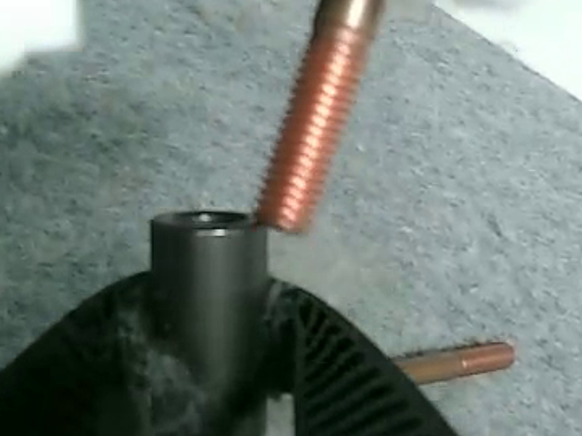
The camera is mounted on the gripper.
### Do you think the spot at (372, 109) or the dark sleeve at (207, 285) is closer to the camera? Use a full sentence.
Between the dark sleeve at (207, 285) and the spot at (372, 109), the nearer to the camera turns out to be the dark sleeve at (207, 285).

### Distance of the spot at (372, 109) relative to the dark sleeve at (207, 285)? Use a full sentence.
The vector from the dark sleeve at (207, 285) to the spot at (372, 109) has a length of 11 inches.

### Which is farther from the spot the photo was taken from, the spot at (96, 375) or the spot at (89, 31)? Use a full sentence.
Of the two, the spot at (96, 375) and the spot at (89, 31), the farther is the spot at (89, 31).

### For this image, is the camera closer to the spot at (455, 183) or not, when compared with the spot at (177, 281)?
No

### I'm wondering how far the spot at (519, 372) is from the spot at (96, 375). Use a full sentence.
The direct distance between the spot at (96, 375) and the spot at (519, 372) works out to 9 inches.

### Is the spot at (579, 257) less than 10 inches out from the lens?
No

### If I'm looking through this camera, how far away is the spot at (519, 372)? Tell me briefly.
The spot at (519, 372) sits 11 inches from the camera.

